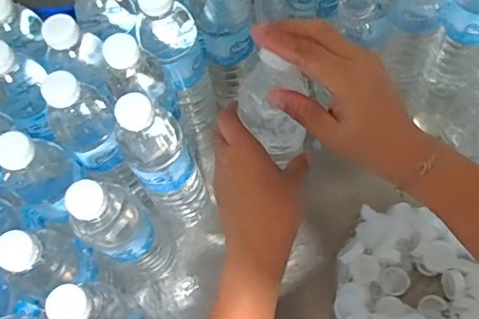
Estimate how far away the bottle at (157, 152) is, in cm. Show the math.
Edge pixels: (128, 93), (195, 227)
Real size ≈ 15.2 cm
Size in pixels = √((195 - 128)² + (227 - 93)²) = 150 px
Focal length ≈ 500 px
Distance from the camera = focal length × real size / size in pixels = 500 × 15.2 / 150 = 50.7 cm
